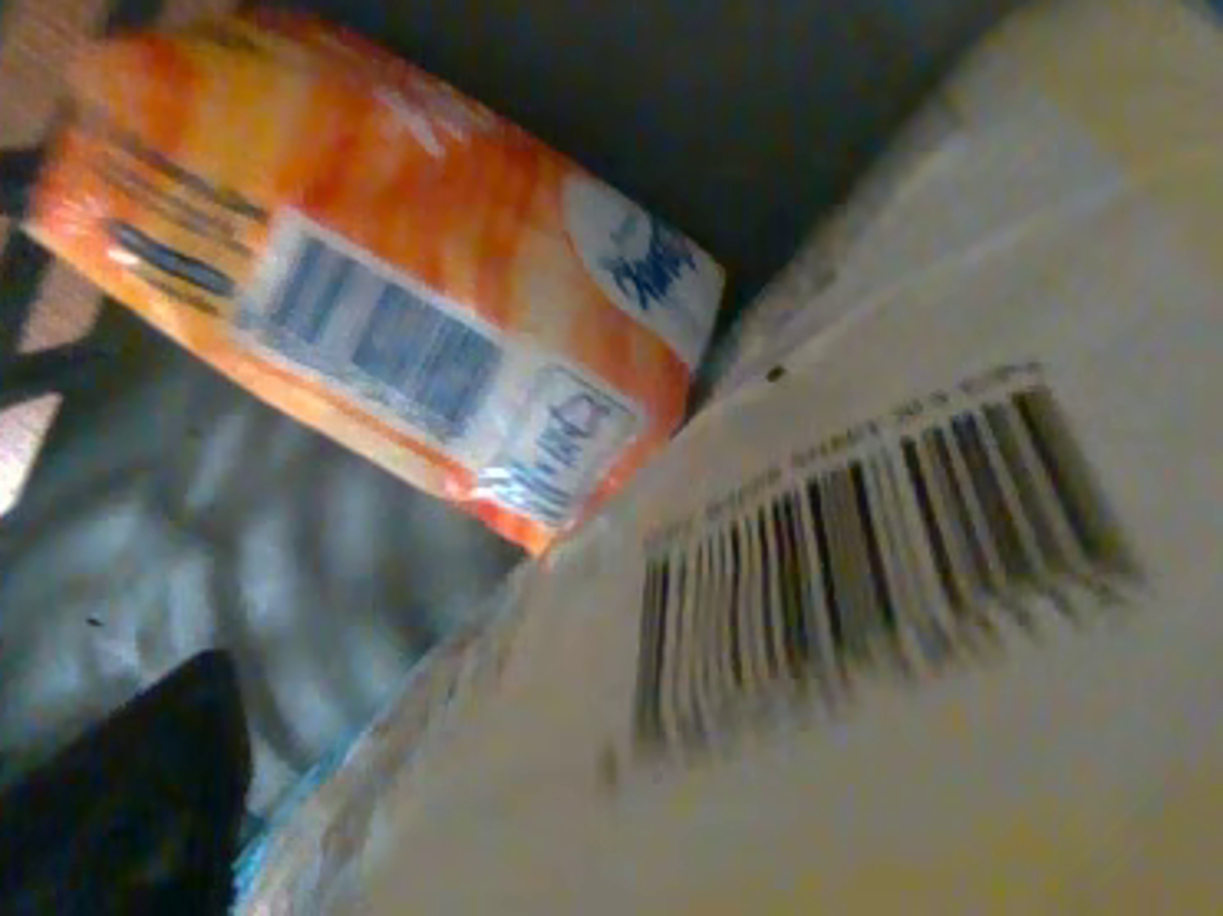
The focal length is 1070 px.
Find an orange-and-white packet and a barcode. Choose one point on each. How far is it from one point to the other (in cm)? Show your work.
Orange-and-white packet: pixel (433, 291), depth ≈ 11.6 cm
Barcode: pixel (341, 317), depth ≈ 11.6 cm
Gap in the image plane ≈ 1.0 cm
Depth gap = 11.6 - 11.6 = 0.0 cm
Distance = √(gap in the image plane² + depth gap²) = √(1.0² + 0.0²) = 1.0 cm
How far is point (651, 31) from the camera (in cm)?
15.0
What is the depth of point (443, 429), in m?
0.119
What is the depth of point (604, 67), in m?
0.153
